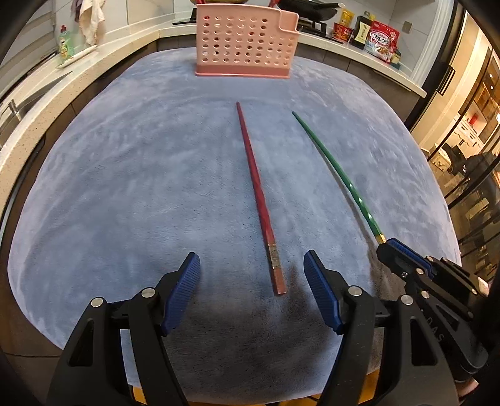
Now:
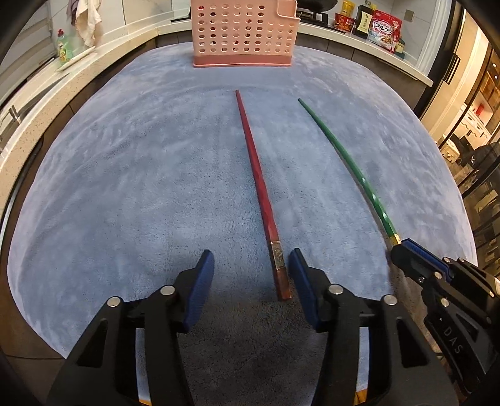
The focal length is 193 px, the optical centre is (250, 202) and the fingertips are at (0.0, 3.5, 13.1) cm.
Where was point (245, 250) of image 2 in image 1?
[245, 251]
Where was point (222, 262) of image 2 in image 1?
[225, 261]
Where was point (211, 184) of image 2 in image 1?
[215, 192]
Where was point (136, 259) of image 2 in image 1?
[146, 258]
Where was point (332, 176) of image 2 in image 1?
[323, 188]
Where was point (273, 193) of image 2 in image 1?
[270, 202]
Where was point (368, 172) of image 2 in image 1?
[356, 184]
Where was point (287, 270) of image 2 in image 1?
[282, 269]
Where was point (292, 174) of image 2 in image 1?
[287, 185]
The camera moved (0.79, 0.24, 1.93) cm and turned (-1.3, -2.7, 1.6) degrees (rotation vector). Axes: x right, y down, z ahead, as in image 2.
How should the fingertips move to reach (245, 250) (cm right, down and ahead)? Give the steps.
In image 1: (245, 251)
Lens distortion: too large to triangulate
Depth by eye ≈ 12.6 cm
Right of the camera = (x − centre x) × depth ÷ focal length = (245 − 250) × 12.6 ÷ 193 = -0.3 cm
Down from the camera = (y − centre y) × depth ÷ focal length = (250 − 202) × 12.6 ÷ 193 = 3.1 cm
Offset = (right, down, depth) − fingertips = (-0.3, 3.1, 12.6) − (0.0, 3.5, 13.1) = (-0.3, -0.4, -0.5) cm
Between the fingers? yes
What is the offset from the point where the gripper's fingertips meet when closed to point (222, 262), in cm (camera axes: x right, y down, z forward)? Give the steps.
In image 1: (225, 261)
Lens distortion: small
Without the rotation = (225, 261) rotated by (1.3, 2.7, -1.6) degrees = (236, 257)
Parallax in x = 236 − 222 = 14 px
Pixels from centre = 236 − 250 = -14 px
Depth = (focal length × move right − pixels from centre × move ahead) ÷ parallax = (193 × 0.79 − (-14) × 1.93) ÷ 14 = (152.47 − (-27.02)) ÷ 14 = 179.49 ÷ 14 = 12.8 cm
Right of the camera ≈ -2.0 cm
Down from the camera ≈ 4.1 cm
Offset = (right, down, depth) − fingertips = (-2.0, 4.1, 12.8) − (0.0, 3.5, 13.1) = (-2.0, 0.6, -0.3) cm
Between the fingers? yes
